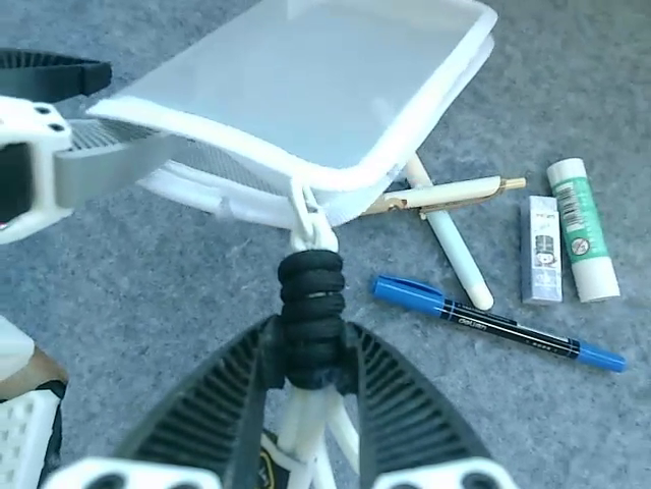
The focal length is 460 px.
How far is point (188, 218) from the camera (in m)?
0.276
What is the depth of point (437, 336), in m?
0.256
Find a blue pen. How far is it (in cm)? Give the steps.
Pixel: (498, 328)
Opposite edges: (373, 283), (624, 360)
Apparent size = √((624 - 373)² + (360 - 283)²) = 263 px
True size ≈ 13.9 cm
Depth = focal length × true size / apparent size = 460 × 13.9 / 263 = 24.3 cm
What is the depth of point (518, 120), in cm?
29.3
